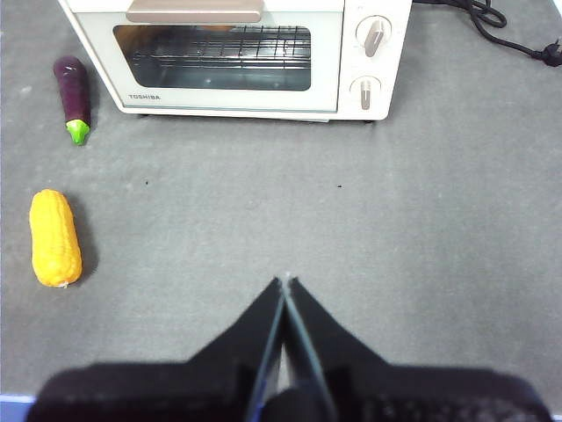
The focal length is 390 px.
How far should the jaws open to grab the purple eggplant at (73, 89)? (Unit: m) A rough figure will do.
0.04 meters.
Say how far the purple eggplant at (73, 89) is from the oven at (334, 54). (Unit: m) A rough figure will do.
0.38 meters.
